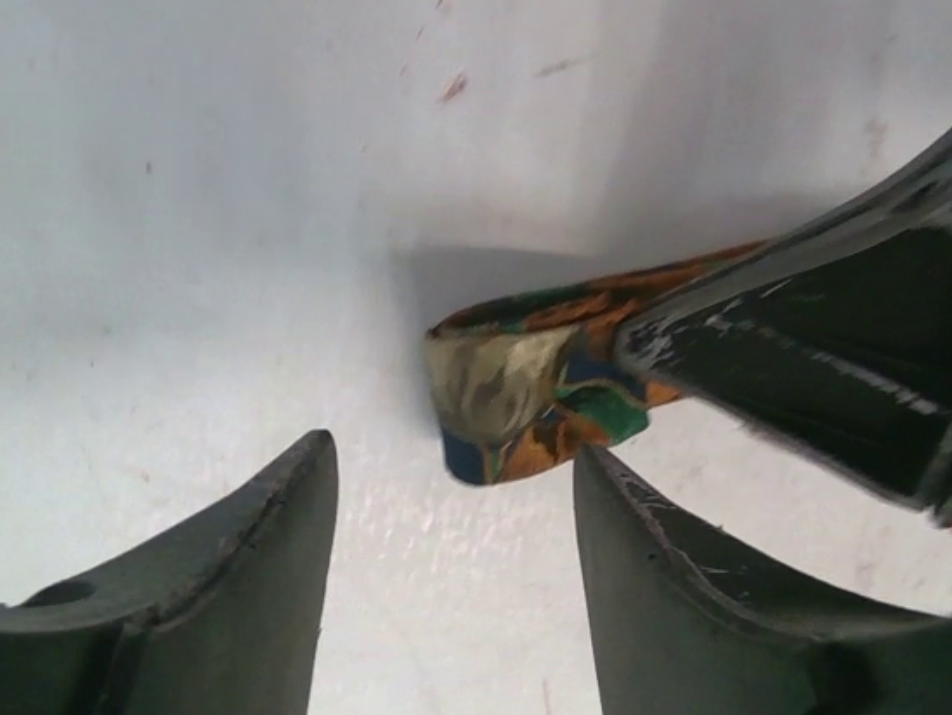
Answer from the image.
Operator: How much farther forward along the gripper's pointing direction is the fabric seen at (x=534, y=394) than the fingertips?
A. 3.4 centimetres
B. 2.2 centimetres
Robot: A. 3.4 centimetres
